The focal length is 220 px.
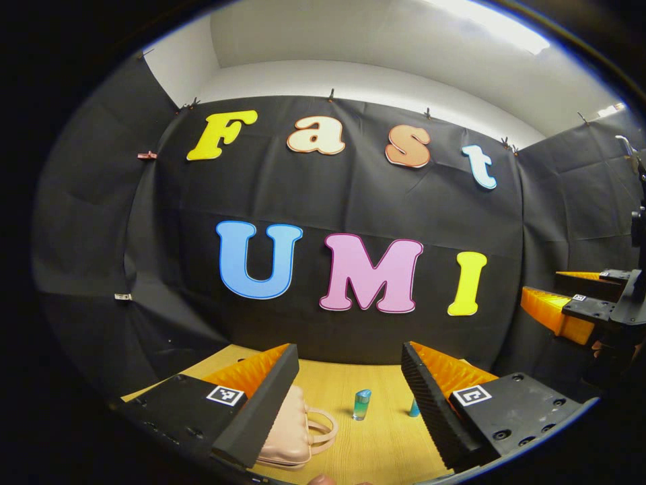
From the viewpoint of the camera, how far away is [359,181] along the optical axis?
31.03 inches

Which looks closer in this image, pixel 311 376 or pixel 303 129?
pixel 311 376

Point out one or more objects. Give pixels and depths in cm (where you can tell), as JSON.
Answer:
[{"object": "small pink suitcase", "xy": [291, 431]}, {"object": "blue cap", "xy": [364, 393], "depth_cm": 44.2}, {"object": "black stand", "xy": [644, 229]}]

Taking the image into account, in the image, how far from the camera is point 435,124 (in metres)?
0.84

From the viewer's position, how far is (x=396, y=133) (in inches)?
32.68

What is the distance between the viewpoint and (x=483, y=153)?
793 mm

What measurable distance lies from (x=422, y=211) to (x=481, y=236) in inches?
12.03

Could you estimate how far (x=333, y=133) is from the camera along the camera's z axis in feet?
2.71

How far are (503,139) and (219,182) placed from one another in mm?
1646

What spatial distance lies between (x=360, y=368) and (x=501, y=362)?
0.74 metres

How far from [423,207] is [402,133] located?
419mm

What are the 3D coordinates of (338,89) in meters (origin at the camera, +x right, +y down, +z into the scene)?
(0.040, -0.999, 0.962)

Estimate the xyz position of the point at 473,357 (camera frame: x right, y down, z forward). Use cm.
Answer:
(70.3, 64.2, 72.6)

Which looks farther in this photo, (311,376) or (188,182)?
(188,182)

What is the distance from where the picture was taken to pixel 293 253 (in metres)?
0.78

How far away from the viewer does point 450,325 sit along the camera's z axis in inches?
29.22

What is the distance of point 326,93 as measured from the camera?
94.9 cm
